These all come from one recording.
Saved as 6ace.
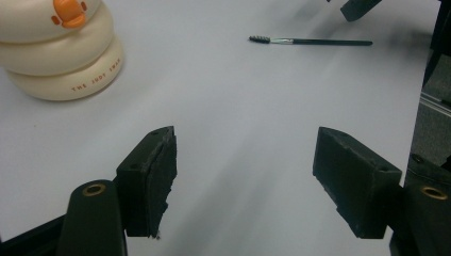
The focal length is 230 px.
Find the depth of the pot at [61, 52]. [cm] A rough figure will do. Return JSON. {"answer_cm": 18}
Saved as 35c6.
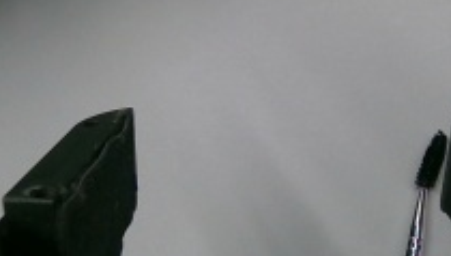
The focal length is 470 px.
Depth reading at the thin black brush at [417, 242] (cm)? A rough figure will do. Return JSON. {"answer_cm": 17}
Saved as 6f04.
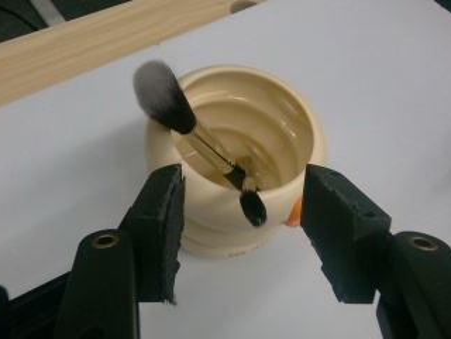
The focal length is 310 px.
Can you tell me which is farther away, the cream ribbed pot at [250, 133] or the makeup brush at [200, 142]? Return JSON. {"answer": "cream ribbed pot"}
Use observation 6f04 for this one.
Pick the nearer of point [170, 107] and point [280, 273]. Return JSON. {"answer": "point [170, 107]"}
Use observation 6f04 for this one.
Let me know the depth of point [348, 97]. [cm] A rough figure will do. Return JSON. {"answer_cm": 32}
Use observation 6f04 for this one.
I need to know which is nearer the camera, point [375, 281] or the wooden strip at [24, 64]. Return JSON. {"answer": "point [375, 281]"}
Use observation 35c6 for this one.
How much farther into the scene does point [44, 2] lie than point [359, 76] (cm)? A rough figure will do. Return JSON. {"answer_cm": 9}
